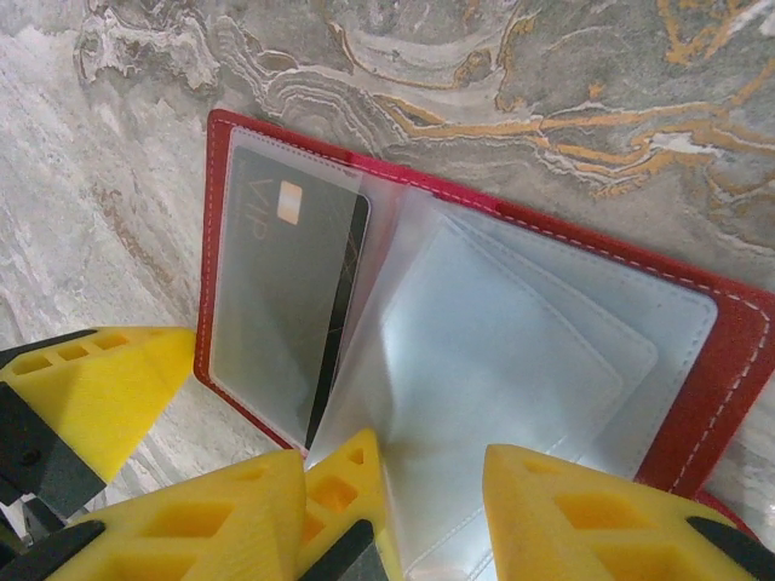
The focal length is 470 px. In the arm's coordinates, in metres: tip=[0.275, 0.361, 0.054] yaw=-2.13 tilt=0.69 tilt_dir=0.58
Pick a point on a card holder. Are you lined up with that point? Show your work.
Card holder: at (715, 364)
Where the gripper would land, going straight down: (470, 412)
Gap right in the picture ~ 0.050 m
Gap up in the picture ~ 0.020 m
Picture right, in the arm's axes = (cos(yaw), sin(yaw)) = (cos(-2.13), sin(-2.13)) = (-0.531, -0.848)
Picture up, in the arm's axes = (-sin(yaw), cos(yaw)) = (0.848, -0.531)
Move = gap right * picture right + gap up * picture up = 0.050 * (-0.531, -0.848) + 0.020 * (0.848, -0.531) = (-0.010, -0.053) m
New position = tip + move = (0.275, 0.361) + (-0.010, -0.053) = (0.265, 0.308) m
Distance to move = sqrt((-0.010)**2 + (-0.053)**2) = 0.054 m
Lined up (within 0.02 m)? 0.054 >= 0.02, so no
